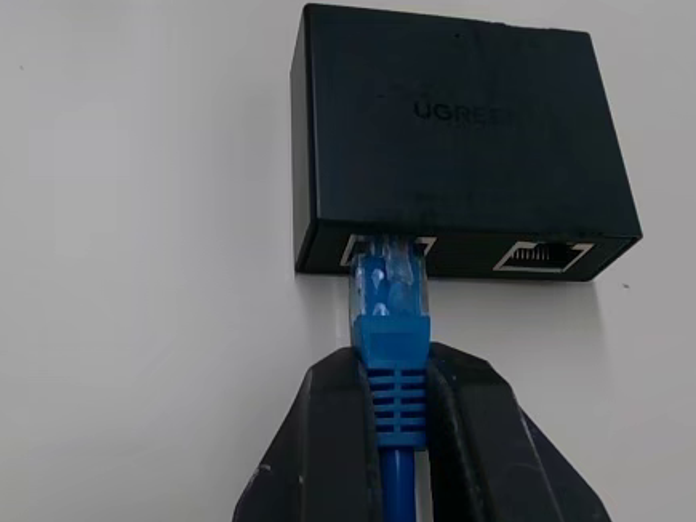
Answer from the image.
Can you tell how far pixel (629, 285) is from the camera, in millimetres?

121

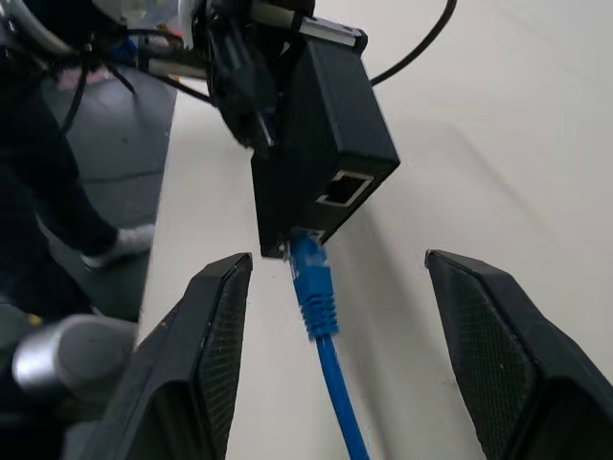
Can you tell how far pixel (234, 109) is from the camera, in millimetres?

138

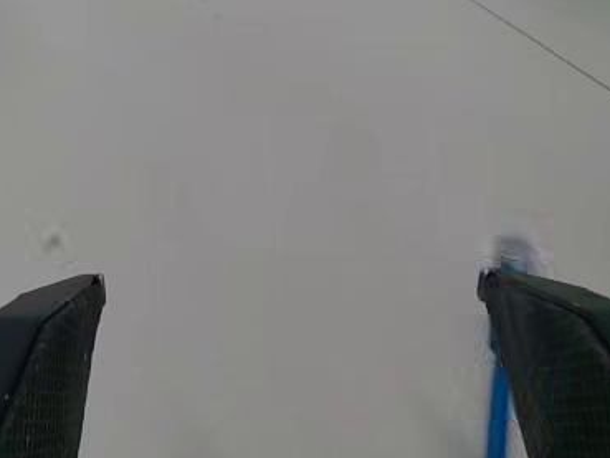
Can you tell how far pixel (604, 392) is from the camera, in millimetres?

74

